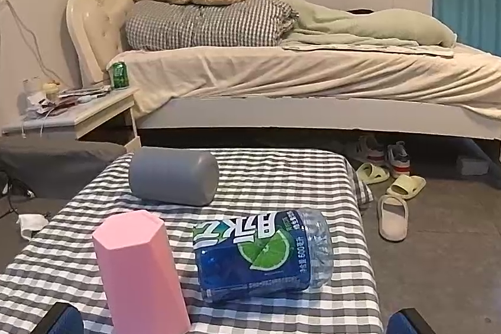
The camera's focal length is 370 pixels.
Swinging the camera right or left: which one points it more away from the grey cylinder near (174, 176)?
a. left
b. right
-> b
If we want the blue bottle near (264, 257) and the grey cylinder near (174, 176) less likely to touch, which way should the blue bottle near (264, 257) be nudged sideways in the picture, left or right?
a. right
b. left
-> a
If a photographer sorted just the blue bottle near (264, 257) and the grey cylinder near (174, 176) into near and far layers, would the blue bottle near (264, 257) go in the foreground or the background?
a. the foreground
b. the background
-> a
